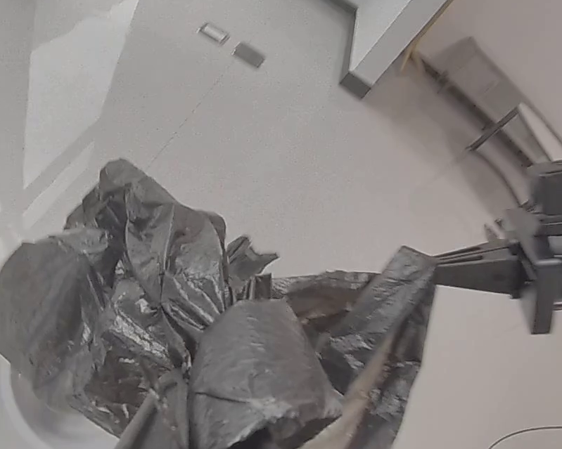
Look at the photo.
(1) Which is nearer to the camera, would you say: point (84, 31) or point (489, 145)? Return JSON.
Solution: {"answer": "point (84, 31)"}
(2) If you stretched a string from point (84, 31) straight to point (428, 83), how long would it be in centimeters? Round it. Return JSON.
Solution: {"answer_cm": 236}
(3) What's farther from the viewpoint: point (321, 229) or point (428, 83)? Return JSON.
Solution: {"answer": "point (428, 83)"}
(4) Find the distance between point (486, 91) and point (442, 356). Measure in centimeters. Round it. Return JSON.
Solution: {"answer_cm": 211}
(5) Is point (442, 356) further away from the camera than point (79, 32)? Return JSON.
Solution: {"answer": true}
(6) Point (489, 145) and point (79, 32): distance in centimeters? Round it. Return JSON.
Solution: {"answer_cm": 271}
